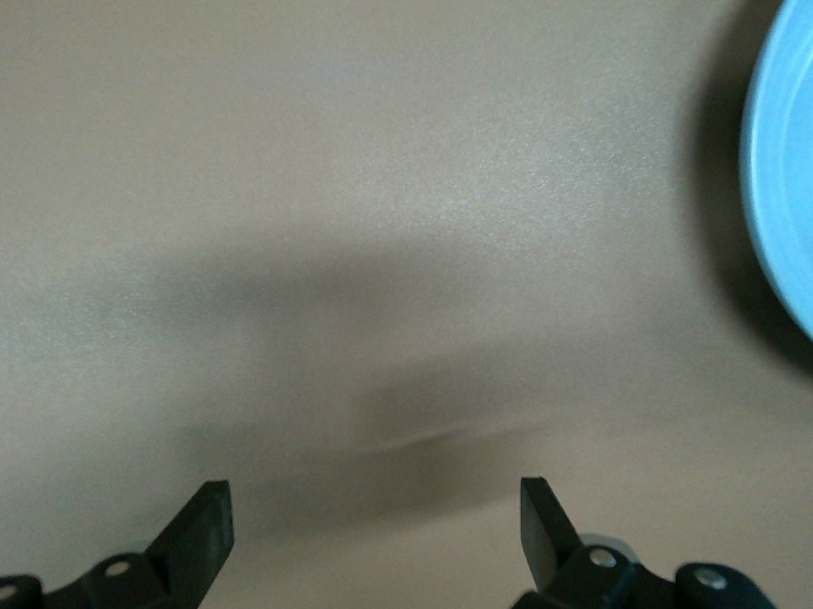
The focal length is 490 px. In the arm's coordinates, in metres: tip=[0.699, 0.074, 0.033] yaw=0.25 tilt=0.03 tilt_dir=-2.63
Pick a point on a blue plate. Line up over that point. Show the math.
Blue plate: at (778, 127)
Where the gripper would land: (384, 443)
Gap right in the picture: about 0.141 m
Gap up in the picture: about 0.120 m
Picture right, in the arm's axes = (cos(yaw), sin(yaw)) = (cos(0.25), sin(0.25)) = (0.969, 0.247)
Picture up, in the arm's axes = (-sin(yaw), cos(yaw)) = (-0.247, 0.969)
Move = gap right * picture right + gap up * picture up = 0.141 * (0.969, 0.247) + 0.120 * (-0.247, 0.969) = (0.107, 0.151) m
New position = tip + move = (0.699, 0.074) + (0.107, 0.151) = (0.806, 0.225) m
Length of the move = sqrt(0.107^2 + 0.151^2) = 0.185 m
Lined up to begin with (within 0.02 m)? 0.185 >= 0.02, so no
